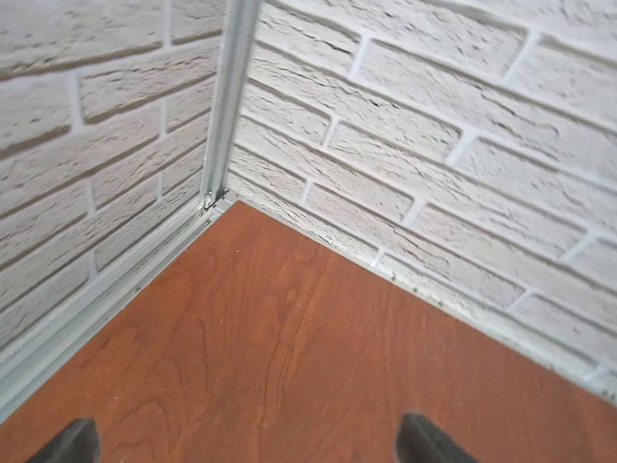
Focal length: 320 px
- viewer distance to the surface at (539, 361): 47.3 cm
- camera range to the surface at (383, 347): 39.5 cm
- the surface at (151, 67) depth value: 29.3 cm
- the surface at (383, 156) observed depth: 46.4 cm
- closer one (the surface at (214, 420), the surface at (344, 78)): the surface at (214, 420)
- the surface at (539, 361) to the surface at (383, 156) straight line: 32.1 cm
- the surface at (571, 236) range from camera: 45.0 cm
